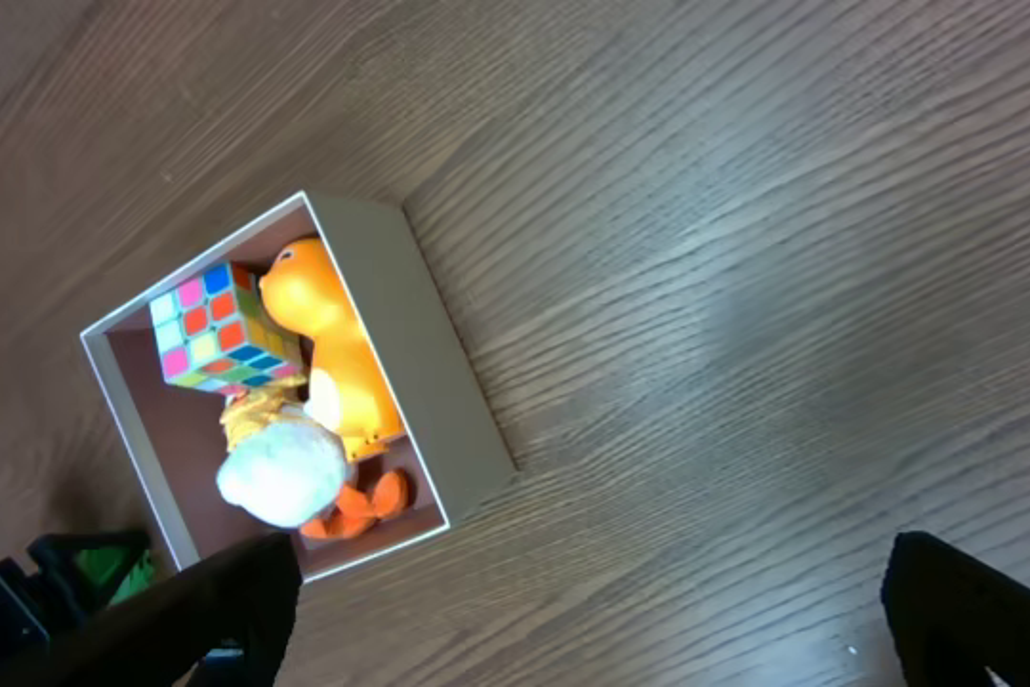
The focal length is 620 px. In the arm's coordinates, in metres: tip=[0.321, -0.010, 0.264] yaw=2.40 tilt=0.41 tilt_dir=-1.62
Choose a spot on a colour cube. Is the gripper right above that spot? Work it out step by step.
Colour cube: pixel (229, 352)
Going straight down, the gripper lands at: (711, 348)
Gap right in the image ≈ -0.272 m
Gap up in the image ≈ -0.005 m
Image right, in the arm's axes = (cos(yaw), sin(yaw)) = (cos(2.40), sin(2.40)) = (-0.737, 0.675)
Image up, in the arm's axes = (-sin(yaw), cos(yaw)) = (-0.675, -0.737)
Move = gap right × image right + gap up × image up = -0.272 × (-0.737, 0.675) + (-0.005) × (-0.675, -0.737) = (0.204, -0.180) m
New position = tip + move = (0.321, -0.010) + (0.204, -0.180) = (0.525, -0.190) m
Length of the move = √(0.204² + (-0.180)²) = 0.272 m
Lined up (within 0.02 m)? 0.272 ≥ 0.02, so no
